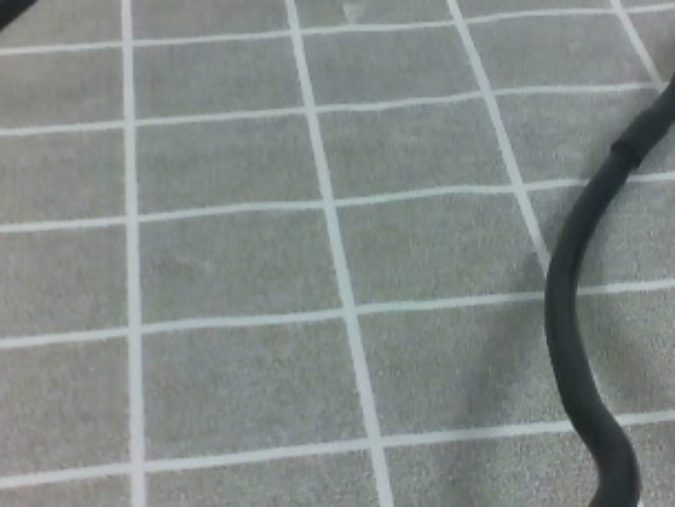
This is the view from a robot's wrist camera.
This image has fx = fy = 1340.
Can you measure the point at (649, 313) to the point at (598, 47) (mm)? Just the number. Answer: 104
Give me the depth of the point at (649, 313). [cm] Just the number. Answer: 29.4
